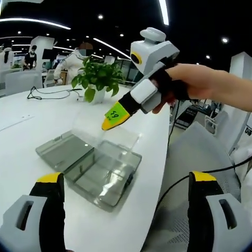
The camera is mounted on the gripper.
line length the point at [160, 126] to the green tag located at [114, 112] - 52.3 centimetres
less depth (the green tag located at [114, 112] vs the point at [43, 94]) - the green tag located at [114, 112]
the point at [160, 126] distance to camera - 62.4 centimetres
true distance the point at [88, 71] to the point at [43, 94] - 43.3 centimetres
